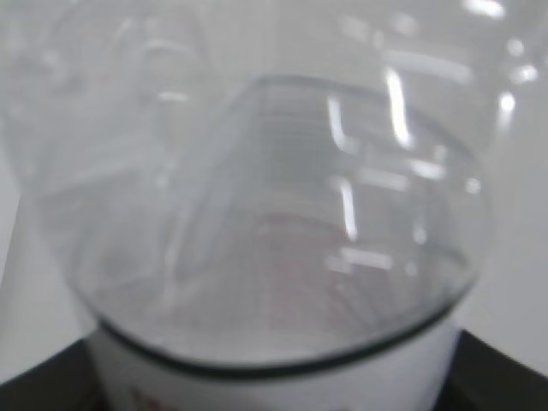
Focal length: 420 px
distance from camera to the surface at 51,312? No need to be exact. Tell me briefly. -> Looking through the camera, the surface at 51,312 is about 38 centimetres away.
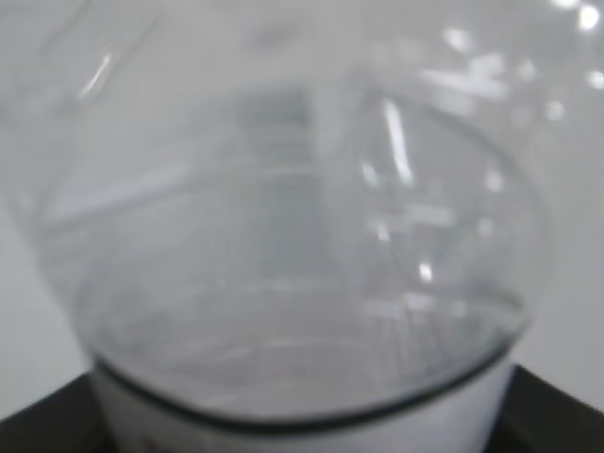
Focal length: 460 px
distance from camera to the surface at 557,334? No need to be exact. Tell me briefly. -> Looking through the camera, the surface at 557,334 is about 31 centimetres away.
